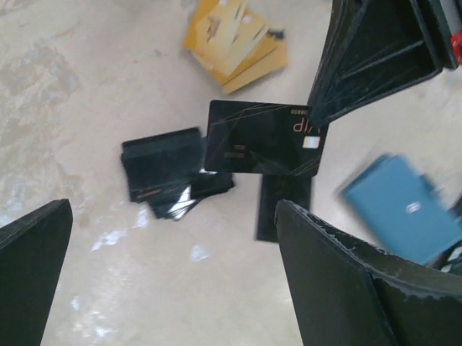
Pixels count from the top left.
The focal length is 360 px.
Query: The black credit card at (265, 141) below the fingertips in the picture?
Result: no
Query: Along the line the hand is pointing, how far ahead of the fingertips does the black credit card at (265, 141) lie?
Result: 8.9cm
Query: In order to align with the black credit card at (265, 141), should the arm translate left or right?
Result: right
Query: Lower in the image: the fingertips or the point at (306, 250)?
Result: the point at (306, 250)
